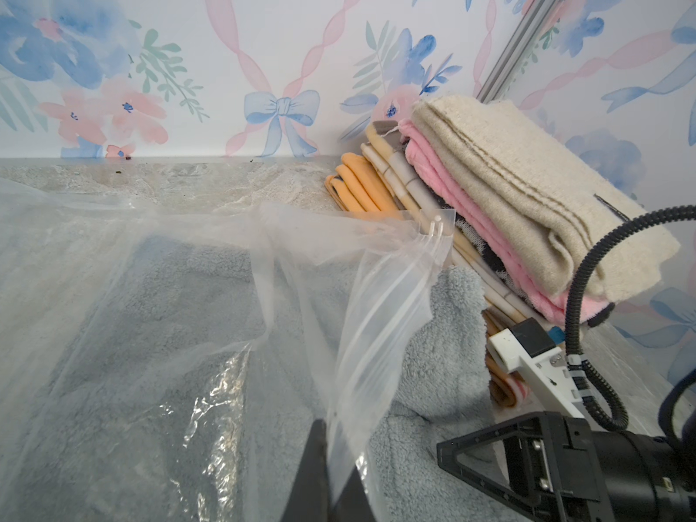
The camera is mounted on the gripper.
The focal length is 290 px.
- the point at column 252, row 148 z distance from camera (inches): 21
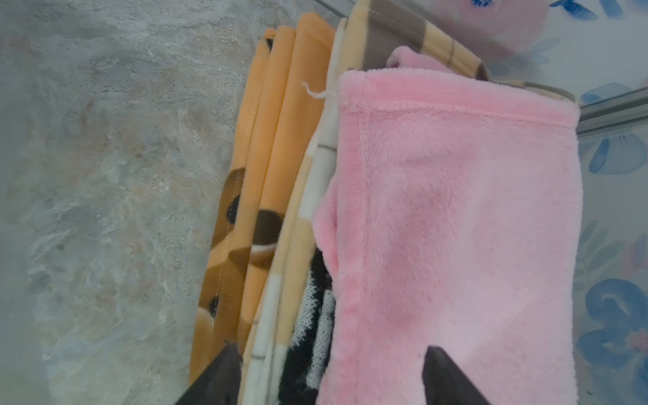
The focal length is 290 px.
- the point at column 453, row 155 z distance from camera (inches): 7
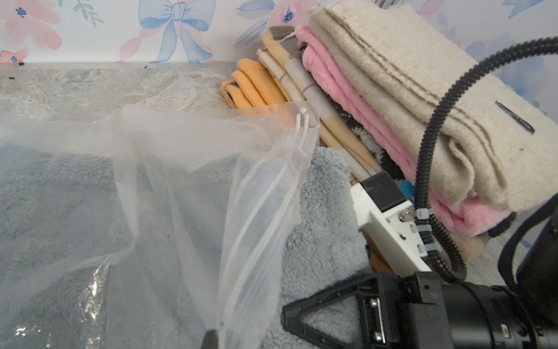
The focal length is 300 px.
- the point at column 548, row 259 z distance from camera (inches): 8
